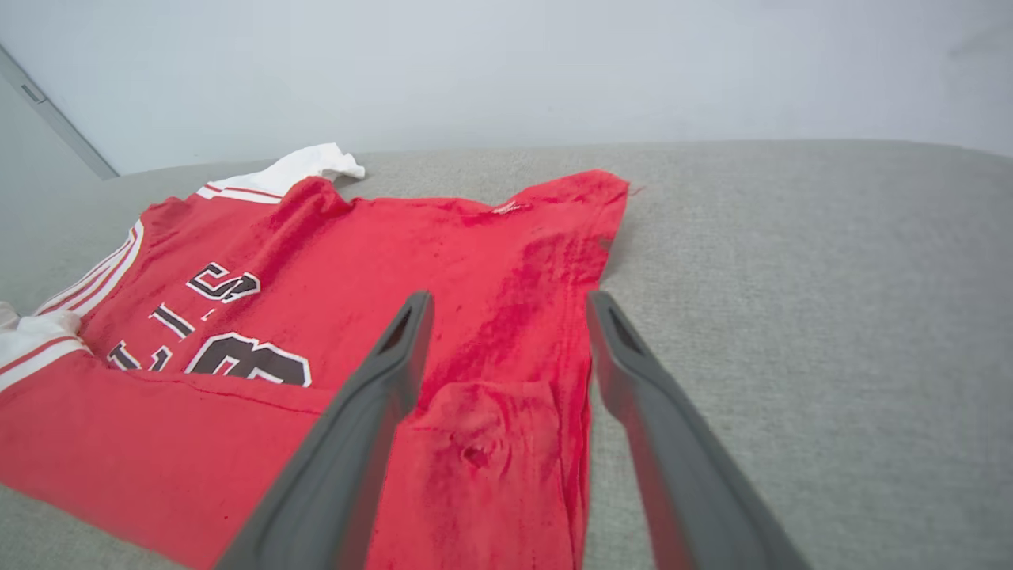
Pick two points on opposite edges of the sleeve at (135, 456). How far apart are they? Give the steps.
True size ~ 7.8 cm
Opposite edges: (112, 532), (161, 373)
Size in pixels = sqrt((161 - 112)**2 + (532 - 373)**2) = 166 px
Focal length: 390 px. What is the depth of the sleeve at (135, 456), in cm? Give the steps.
Distance = focal length * true size / size in pixels = 390 * 7.8 / 166 = 18.3 cm
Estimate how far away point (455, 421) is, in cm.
16.1
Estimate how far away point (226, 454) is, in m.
0.170
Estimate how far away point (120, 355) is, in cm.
23.0
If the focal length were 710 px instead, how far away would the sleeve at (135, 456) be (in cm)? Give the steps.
Distance = focal length * true size / size in pixels = 710 * 7.8 / 166 = 33.4 cm
